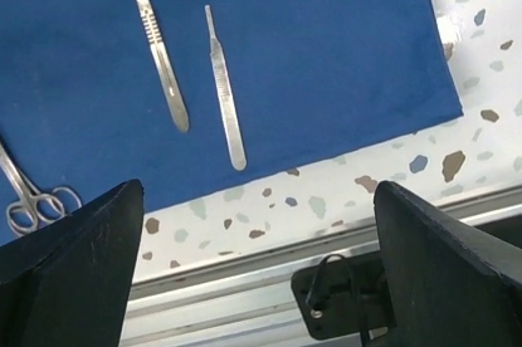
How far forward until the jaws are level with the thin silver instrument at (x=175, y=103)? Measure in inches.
6.7 in
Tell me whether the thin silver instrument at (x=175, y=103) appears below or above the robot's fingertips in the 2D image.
above
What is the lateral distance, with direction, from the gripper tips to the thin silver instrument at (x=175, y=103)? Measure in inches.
left: 2.5 in
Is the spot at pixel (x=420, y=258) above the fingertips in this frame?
no
